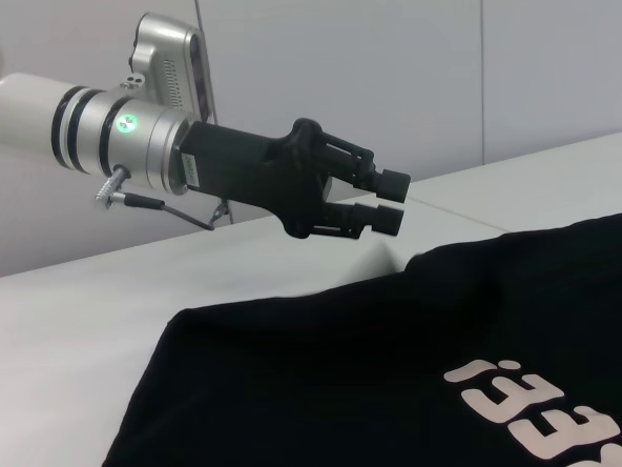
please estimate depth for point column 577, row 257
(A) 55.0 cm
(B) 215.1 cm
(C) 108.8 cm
A

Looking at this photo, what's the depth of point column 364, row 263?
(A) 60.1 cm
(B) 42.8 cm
A

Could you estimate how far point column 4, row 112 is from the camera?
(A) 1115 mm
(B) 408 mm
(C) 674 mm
B

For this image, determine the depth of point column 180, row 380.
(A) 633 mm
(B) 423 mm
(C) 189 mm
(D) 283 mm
B

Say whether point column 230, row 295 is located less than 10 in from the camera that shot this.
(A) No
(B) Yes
A

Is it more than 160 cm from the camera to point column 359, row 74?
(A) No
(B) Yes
A

